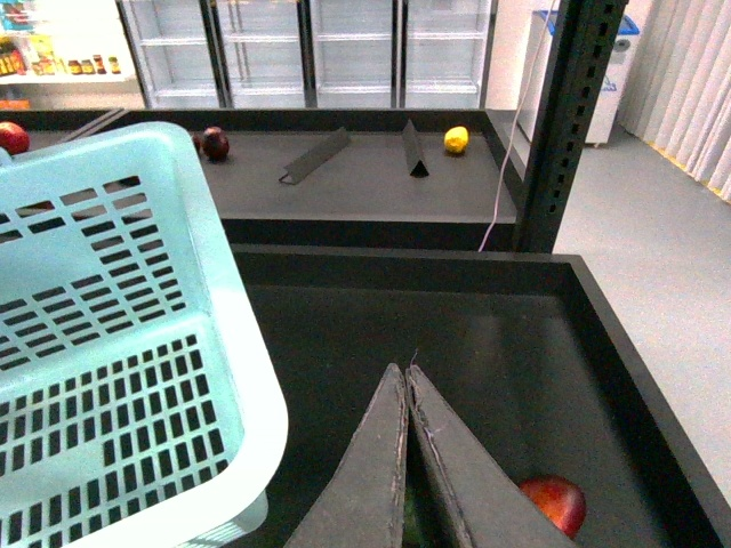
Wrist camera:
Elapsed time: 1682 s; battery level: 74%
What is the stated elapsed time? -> 1682 s
distance from camera to the yellow fruit @ 455,139, in millimeters? -> 1307
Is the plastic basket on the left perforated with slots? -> Yes, it is.
What depth would a depth sensor at the camera report for pixel 181,315, in millimeters? -> 439
is the red fruit @ 556,502 behind the black post @ 565,125 depth-wise
Answer yes or no. -> No
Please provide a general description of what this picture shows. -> The picture shows a pale teal slotted plastic basket beside dark display bins holding a few red and yellow items, with gripper jaws in the foreground and glass-fronted shelving in the background.
